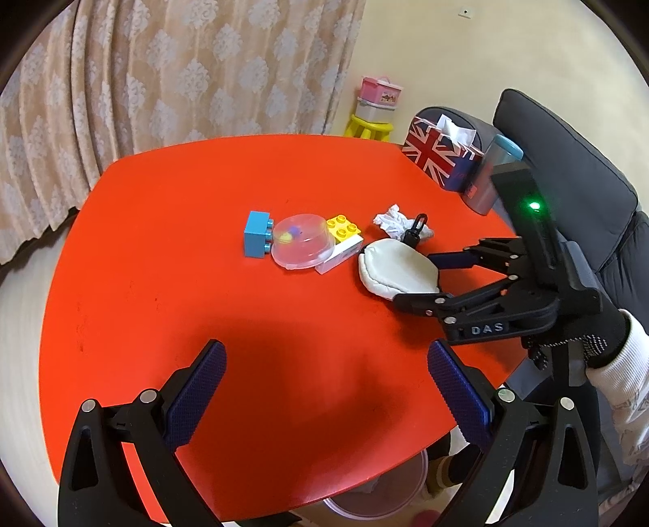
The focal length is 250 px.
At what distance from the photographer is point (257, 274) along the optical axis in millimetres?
218

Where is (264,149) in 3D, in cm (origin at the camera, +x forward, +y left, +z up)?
(38.4, 10.9, 21.6)

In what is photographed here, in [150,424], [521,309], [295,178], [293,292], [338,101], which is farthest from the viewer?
[338,101]

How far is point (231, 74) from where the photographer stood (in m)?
0.74

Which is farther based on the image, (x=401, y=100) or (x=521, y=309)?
(x=401, y=100)

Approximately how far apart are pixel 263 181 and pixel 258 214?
0.12 meters

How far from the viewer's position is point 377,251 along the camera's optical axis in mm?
234

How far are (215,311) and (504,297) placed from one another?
0.21 m

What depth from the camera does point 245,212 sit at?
269 mm

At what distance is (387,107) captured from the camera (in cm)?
125.1

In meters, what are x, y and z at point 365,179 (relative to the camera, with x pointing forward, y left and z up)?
(0.380, -0.061, 0.154)

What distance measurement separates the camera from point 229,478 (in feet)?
0.36

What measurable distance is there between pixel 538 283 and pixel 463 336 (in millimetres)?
65

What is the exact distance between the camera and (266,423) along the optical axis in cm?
14.1

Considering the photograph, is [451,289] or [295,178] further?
[295,178]

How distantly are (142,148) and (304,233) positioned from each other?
0.99 metres

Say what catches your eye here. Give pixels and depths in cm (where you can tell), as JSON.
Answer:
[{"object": "clear plastic lid", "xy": [302, 241]}, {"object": "bin", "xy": [377, 499]}, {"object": "small white box", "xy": [341, 256], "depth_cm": 23.7}, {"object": "Union Jack tissue box", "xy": [440, 156], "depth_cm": 41.4}, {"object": "blue brick", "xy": [256, 239], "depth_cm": 21.2}, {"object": "yellow brick", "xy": [344, 227], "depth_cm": 25.5}]

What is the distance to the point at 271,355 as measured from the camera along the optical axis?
0.17m
